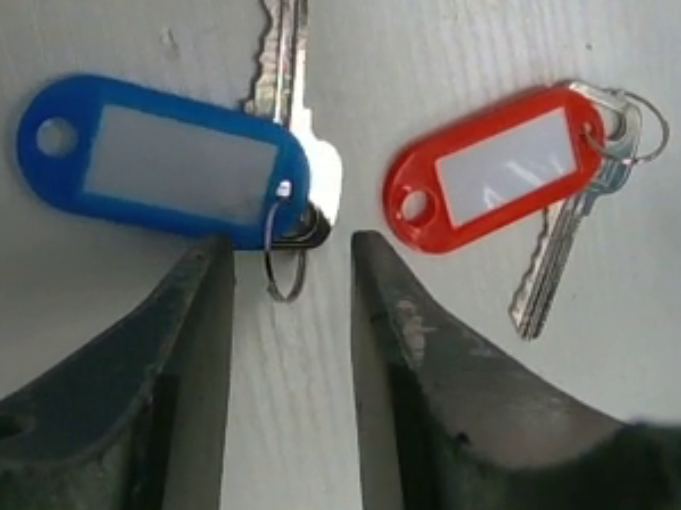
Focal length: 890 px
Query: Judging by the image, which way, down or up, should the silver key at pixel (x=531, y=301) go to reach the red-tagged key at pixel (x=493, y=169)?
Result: Up.
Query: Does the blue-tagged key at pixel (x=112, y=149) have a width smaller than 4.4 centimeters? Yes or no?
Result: Yes.
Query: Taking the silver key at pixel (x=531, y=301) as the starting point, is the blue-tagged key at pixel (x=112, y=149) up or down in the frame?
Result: Up.
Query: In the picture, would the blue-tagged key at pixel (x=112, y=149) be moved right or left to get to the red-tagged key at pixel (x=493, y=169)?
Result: Right.
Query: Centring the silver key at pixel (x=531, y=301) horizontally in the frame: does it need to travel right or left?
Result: Left.
